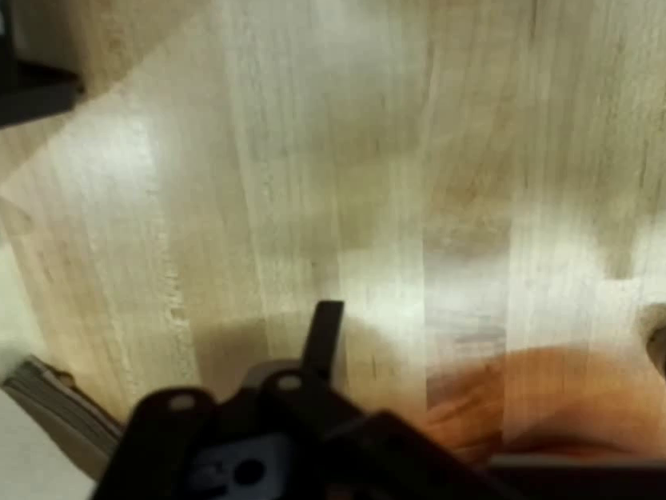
What distance separates the point at (307, 142) from the camera? Tell me briefly.
Answer:
It's 17cm away.
Tell me the distance from the viewpoint to the point at (159, 491). Tell me briefly.
Answer:
It's roughly 9cm from the lens.
Find the distance between the point at (494, 237) and the point at (307, 142). Tell me briefly.
Answer:
6cm
What's the depth of the point at (81, 20) in this frame? Tell me briefly.
Answer:
It's about 17cm away.
Depth estimate for the point at (494, 237), please. Tell me briefly.
Answer:
17cm or so.
